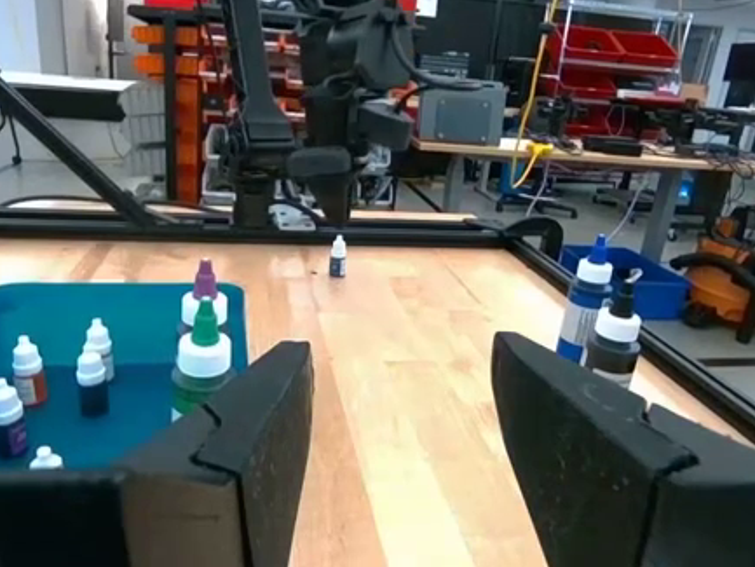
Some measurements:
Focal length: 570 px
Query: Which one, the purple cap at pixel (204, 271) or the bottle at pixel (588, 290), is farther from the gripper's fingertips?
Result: bottle
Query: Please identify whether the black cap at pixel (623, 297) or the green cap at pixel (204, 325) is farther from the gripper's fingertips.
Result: black cap
